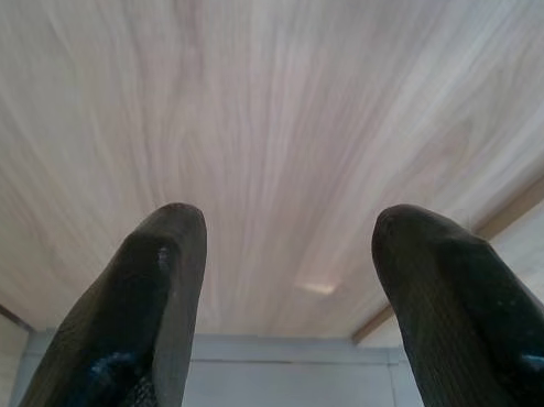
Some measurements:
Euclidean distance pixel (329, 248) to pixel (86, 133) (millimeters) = 220
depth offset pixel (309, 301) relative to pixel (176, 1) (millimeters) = 345
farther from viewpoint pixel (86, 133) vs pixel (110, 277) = pixel (86, 133)
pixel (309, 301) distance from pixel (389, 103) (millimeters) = 334
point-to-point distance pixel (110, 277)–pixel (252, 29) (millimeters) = 146
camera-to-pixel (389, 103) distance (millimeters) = 224
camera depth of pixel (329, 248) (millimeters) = 383
